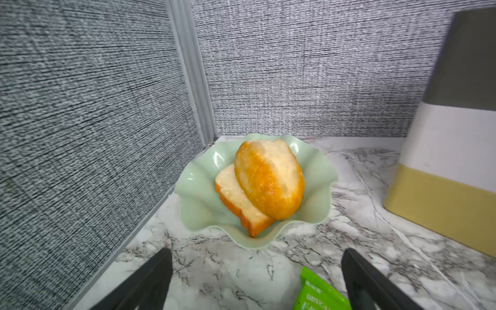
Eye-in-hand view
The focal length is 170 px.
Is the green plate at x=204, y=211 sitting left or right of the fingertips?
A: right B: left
B
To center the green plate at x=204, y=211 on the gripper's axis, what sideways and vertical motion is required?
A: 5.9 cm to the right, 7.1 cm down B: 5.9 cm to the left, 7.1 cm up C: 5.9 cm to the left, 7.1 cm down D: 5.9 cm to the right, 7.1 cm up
C
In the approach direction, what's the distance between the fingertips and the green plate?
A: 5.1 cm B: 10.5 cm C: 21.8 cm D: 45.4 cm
B
